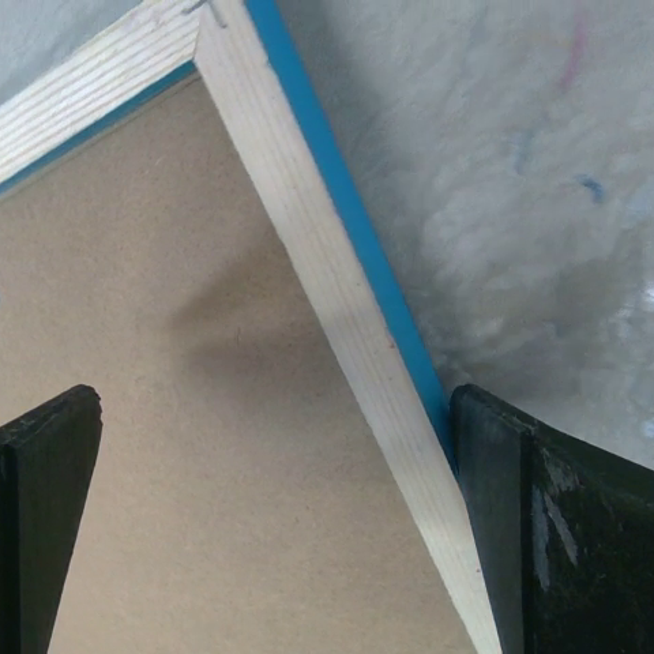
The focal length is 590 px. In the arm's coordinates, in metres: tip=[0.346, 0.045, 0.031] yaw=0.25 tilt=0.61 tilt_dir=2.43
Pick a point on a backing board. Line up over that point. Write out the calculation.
Backing board: pixel (101, 354)
Where the gripper would land: (289, 377)
Offset right in the image ≈ -0.059 m
Offset up in the image ≈ -0.002 m
Image right, in the arm's axes = (cos(yaw), sin(yaw)) = (cos(0.25), sin(0.25)) = (0.969, 0.247)
Image up, in the arm's axes = (-sin(yaw), cos(yaw)) = (-0.247, 0.969)
Move = offset right · image right + offset up · image up = -0.059 · (0.969, 0.247) + (-0.002) · (-0.247, 0.969) = (-0.057, -0.017) m
Goal = tip + move = (0.346, 0.045) + (-0.057, -0.017) = (0.289, 0.028) m
Length of the move = √((-0.057)² + (-0.017)²) = 0.059 m
Already lined up (within 0.02 m)? 0.059 ≥ 0.02, so no
